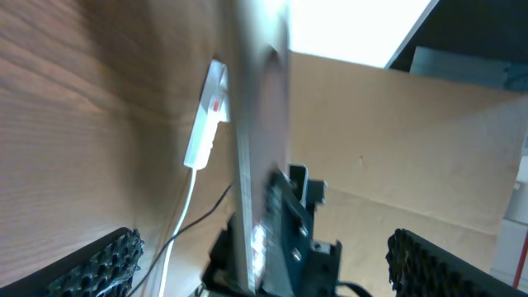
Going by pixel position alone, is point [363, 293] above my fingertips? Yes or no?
No.

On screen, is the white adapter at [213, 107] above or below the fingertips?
Above.

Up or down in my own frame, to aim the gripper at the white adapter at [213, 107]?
Down.

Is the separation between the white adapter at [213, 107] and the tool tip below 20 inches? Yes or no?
Yes.

